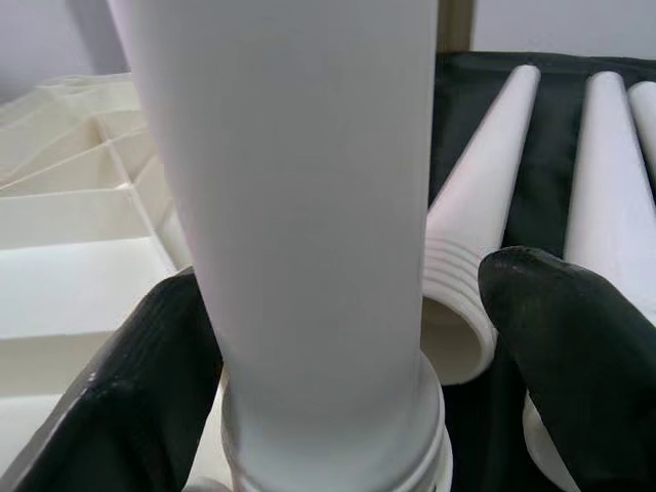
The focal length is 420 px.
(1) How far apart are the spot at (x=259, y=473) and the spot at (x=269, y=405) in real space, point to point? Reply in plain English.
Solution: From the spot at (x=259, y=473) to the spot at (x=269, y=405) it is 1.7cm.
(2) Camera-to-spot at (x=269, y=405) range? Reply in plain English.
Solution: The estimated depth of the spot at (x=269, y=405) from the camera is 6.8cm.
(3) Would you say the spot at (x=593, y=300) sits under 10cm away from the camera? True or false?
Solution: true
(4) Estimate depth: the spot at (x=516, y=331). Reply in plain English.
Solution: The spot at (x=516, y=331) appears at a camera distance of 8.0cm.
